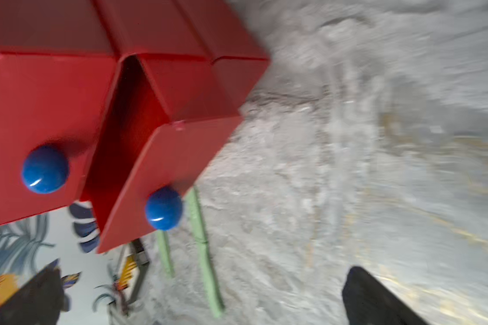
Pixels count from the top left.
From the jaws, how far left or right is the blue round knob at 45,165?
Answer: 10.6 cm left
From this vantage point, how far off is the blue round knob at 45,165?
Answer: 19.2 cm
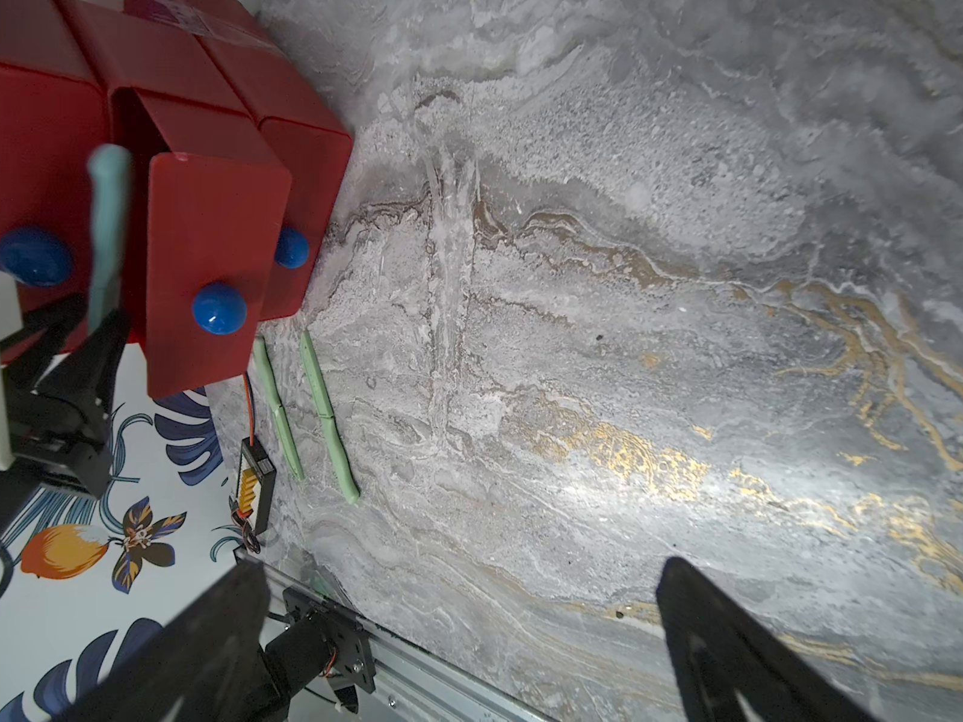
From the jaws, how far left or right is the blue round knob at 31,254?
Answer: 23.6 cm left
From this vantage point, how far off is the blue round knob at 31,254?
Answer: 21.7 cm
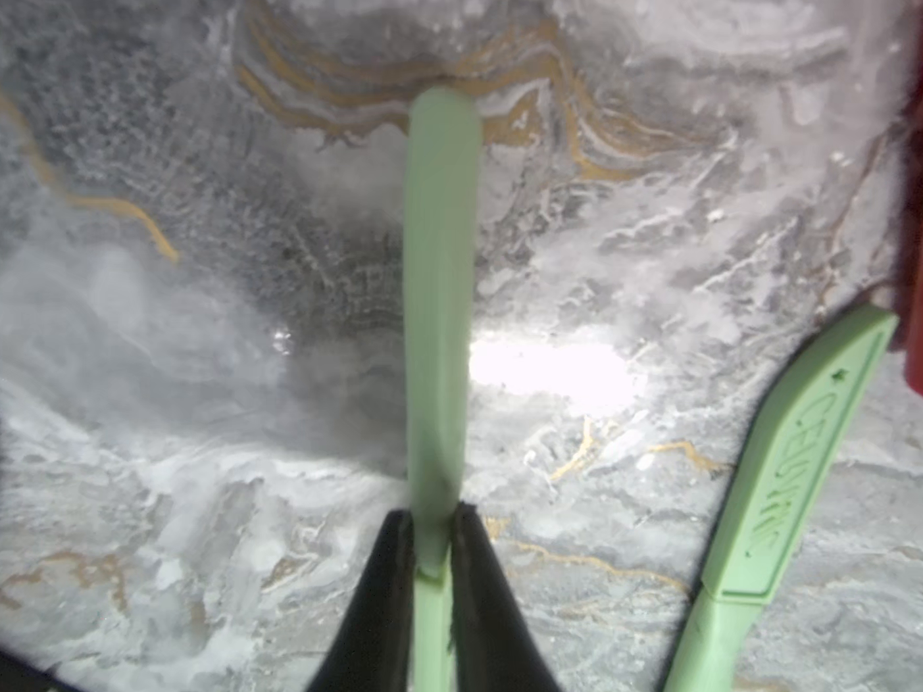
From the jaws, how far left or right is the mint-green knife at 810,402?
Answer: 8.6 cm right
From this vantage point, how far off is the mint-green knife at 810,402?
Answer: 10.1 cm
